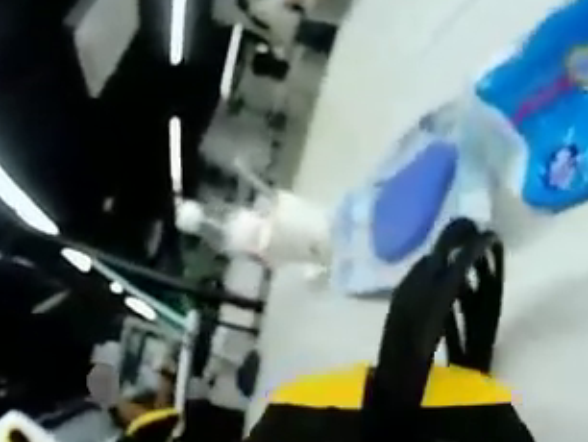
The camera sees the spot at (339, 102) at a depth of 70.9 cm.
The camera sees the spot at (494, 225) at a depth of 18.0 cm.
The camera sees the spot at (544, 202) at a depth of 13.8 cm.
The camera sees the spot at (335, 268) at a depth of 35.4 cm.
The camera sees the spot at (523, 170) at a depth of 15.2 cm.
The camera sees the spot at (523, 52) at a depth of 13.3 cm.
